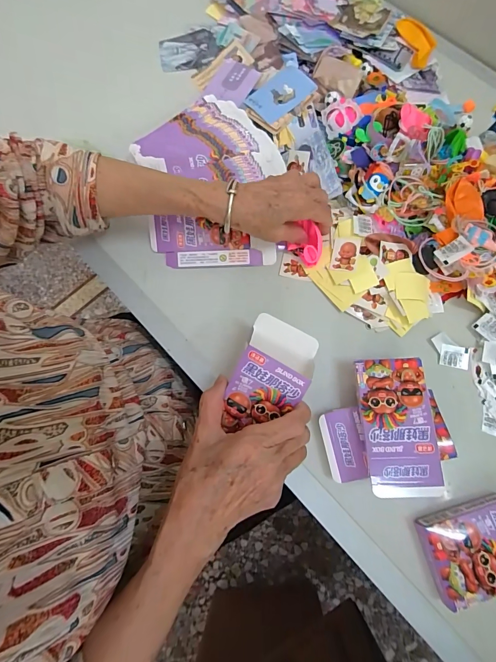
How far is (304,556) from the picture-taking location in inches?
34.93

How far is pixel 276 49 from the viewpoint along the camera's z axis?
442mm

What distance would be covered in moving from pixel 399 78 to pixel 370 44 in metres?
0.07

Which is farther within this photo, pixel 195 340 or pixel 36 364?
pixel 195 340

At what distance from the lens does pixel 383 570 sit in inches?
12.37

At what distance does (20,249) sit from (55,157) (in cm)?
10.0

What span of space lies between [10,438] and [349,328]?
31.1 cm

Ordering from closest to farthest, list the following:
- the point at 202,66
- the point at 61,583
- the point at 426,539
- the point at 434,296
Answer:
the point at 61,583 → the point at 426,539 → the point at 434,296 → the point at 202,66

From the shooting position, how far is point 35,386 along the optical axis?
25.3cm

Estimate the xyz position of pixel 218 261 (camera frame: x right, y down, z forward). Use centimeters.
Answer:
(-3.4, -8.4, 39.0)

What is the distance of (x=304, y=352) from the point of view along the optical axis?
0.992 ft

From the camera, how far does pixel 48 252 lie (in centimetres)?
112.7

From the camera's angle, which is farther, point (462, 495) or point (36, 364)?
point (462, 495)

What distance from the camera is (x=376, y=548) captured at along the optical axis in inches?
12.58

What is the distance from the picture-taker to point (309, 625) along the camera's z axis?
615mm

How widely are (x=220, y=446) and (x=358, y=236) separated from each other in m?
0.27

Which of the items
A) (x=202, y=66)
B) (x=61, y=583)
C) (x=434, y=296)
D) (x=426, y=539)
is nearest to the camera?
(x=61, y=583)

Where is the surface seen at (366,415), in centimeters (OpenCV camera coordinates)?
(11.2, 7.8, 30.4)

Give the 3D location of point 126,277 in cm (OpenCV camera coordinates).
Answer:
(-14.3, -6.5, 40.0)

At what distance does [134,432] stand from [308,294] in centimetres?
23.1

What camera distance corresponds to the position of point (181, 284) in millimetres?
394

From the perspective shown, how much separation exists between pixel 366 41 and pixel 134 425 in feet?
1.92

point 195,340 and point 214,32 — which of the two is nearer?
point 195,340
